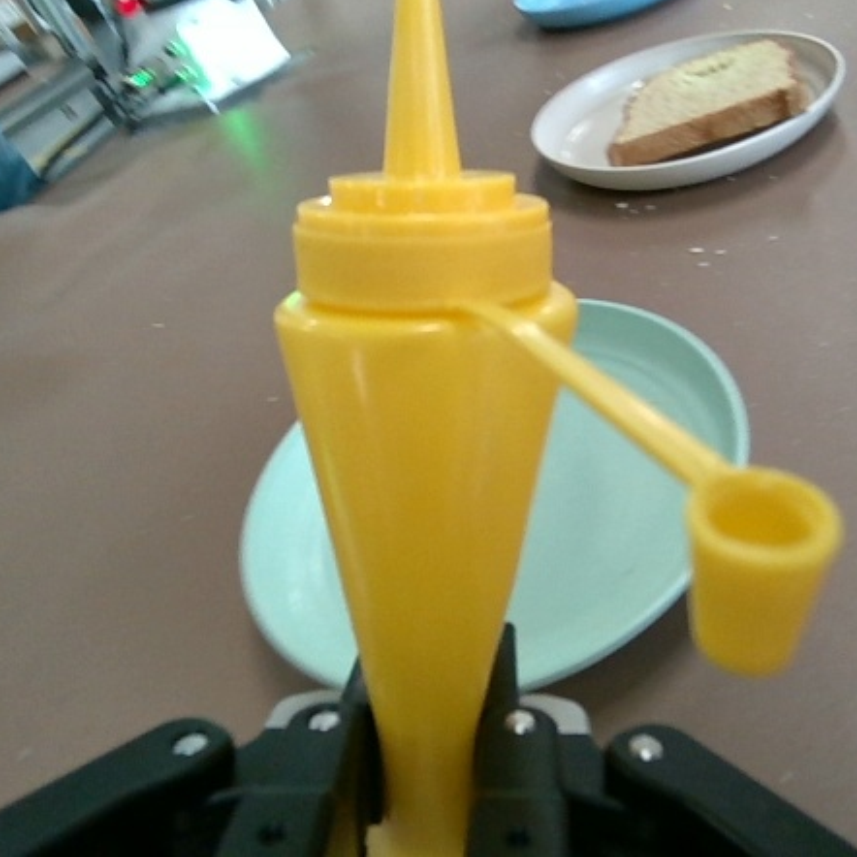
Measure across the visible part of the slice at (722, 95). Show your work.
Real size ≈ 10.7 cm
Endpoints: (618, 130), (796, 71)
Size in pixels = √((796 - 618)² + (130 - 71)²) = 188 px
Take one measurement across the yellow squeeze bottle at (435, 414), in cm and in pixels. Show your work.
Real size ≈ 3.6 cm
Endpoints: (292, 384), (544, 438)
Size in pixels = √((544 - 292)² + (438 - 384)²) = 258 px
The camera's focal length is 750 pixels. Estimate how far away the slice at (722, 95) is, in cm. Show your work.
Depth = focal length · real size / size in pixels = 750 · 10.7 / 188 = 42.7 cm
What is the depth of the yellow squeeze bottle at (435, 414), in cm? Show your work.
Depth = focal length · real size / size in pixels = 750 · 3.6 / 258 = 10.5 cm
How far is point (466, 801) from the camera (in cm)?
12.4
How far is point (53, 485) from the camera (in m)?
0.414
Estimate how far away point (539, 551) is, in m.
0.276
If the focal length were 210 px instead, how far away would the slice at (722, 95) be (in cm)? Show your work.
Depth = focal length · real size / size in pixels = 210 · 10.7 / 188 = 12.0 cm
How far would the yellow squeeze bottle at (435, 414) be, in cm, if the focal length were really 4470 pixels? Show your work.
Depth = focal length · real size / size in pixels = 4470 · 3.6 / 258 = 62.4 cm
